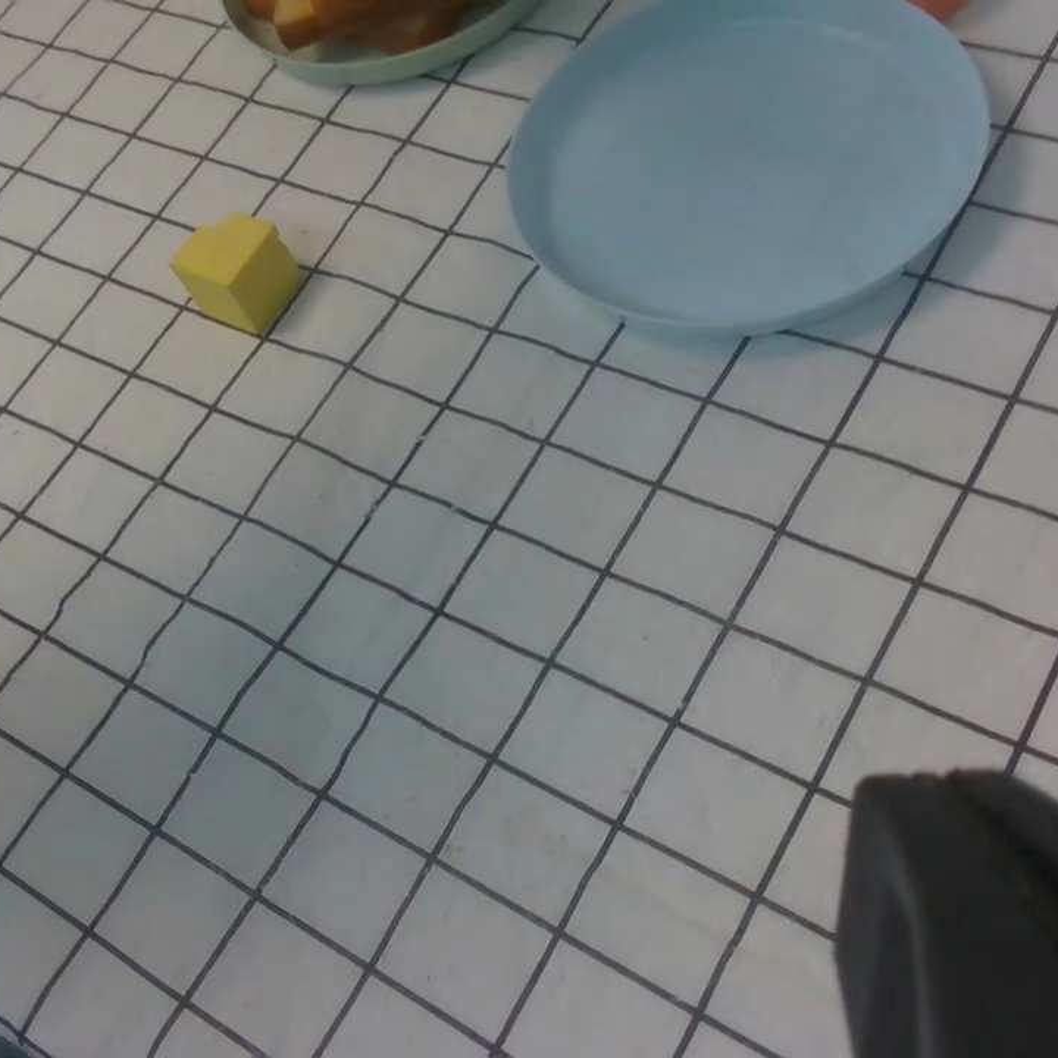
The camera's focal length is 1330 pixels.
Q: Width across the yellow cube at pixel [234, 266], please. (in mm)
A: Roughly 47 mm
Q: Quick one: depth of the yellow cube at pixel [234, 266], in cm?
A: Roughly 55.8 cm
